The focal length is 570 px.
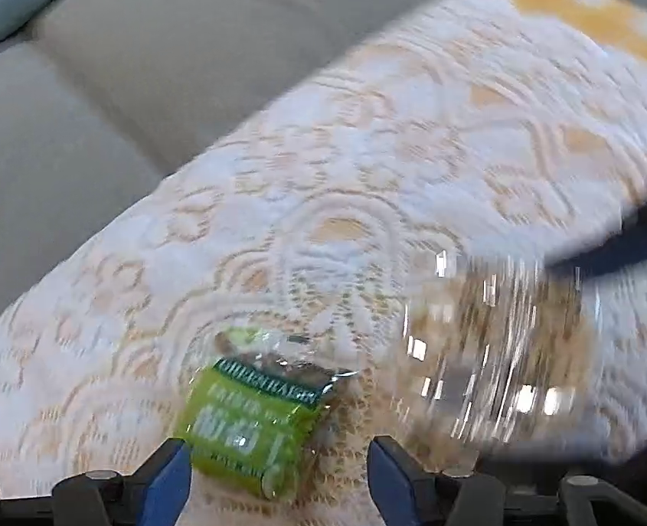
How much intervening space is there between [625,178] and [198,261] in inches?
9.49

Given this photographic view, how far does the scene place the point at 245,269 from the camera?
0.301 meters

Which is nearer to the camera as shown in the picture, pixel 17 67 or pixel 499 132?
pixel 499 132

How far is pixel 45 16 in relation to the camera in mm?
601

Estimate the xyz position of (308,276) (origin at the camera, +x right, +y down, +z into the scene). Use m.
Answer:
(-0.008, 0.006, 0.289)

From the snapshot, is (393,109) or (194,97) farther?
(194,97)

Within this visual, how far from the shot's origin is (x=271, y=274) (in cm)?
29.5

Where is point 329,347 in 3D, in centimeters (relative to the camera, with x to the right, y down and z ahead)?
(0.3, 3.9, 26.2)

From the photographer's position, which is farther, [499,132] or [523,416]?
[499,132]

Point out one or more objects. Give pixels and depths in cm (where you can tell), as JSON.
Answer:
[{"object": "green snack packet", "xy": [256, 427], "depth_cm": 21.4}, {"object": "lace tablecloth", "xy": [467, 131]}]

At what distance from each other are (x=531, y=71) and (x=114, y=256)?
29.1 centimetres

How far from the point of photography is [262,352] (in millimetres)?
255

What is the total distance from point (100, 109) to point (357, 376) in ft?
1.191

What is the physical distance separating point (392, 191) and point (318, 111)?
9.1 cm

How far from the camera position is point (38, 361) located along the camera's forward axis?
29.7cm

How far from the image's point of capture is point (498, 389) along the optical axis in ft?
0.606

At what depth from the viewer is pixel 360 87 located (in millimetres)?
371

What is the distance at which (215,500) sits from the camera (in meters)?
0.227
